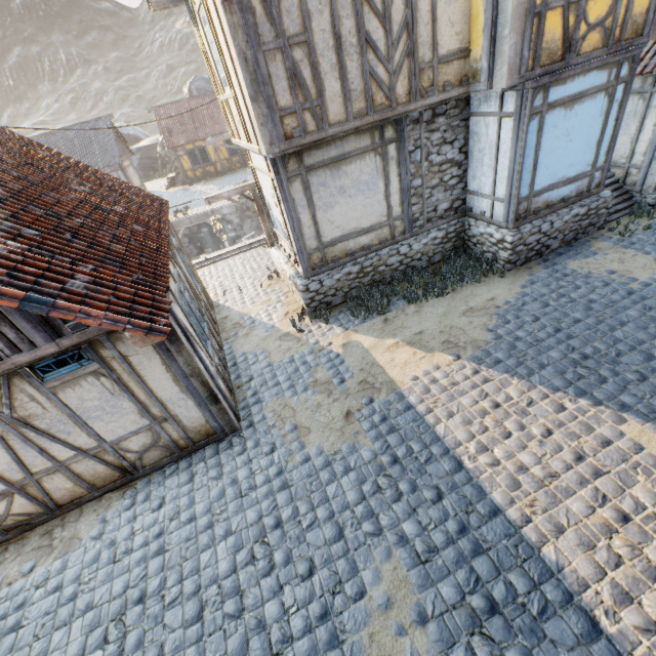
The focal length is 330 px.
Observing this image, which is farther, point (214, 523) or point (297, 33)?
point (297, 33)

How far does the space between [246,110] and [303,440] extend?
19.9 ft

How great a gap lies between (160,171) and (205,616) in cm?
4267

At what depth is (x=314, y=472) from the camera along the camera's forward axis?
17.5 ft

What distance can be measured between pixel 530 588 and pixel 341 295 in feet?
21.9

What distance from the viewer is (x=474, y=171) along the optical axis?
8438mm

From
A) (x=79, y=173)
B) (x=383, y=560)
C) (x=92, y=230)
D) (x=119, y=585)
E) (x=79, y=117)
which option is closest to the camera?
(x=383, y=560)

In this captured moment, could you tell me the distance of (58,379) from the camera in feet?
14.9

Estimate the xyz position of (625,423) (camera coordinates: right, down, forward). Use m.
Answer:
(4.42, 1.42, 4.87)

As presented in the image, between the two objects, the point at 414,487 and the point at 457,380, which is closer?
the point at 414,487

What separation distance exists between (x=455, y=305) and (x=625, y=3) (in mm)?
6544

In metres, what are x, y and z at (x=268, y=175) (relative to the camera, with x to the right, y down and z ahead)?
(-1.38, -3.50, 7.54)

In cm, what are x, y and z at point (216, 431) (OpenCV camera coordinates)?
(-207, 191, 609)

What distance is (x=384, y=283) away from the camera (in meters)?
9.03

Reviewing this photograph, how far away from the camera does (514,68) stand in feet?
20.2

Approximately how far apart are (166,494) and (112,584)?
1.27m

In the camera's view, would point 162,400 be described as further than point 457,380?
No

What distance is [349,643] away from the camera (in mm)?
3662

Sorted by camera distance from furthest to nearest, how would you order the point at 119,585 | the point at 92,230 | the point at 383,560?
the point at 92,230, the point at 119,585, the point at 383,560

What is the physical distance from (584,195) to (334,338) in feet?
24.4

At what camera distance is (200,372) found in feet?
17.5

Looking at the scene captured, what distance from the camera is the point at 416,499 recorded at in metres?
4.67

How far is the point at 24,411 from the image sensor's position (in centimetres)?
460
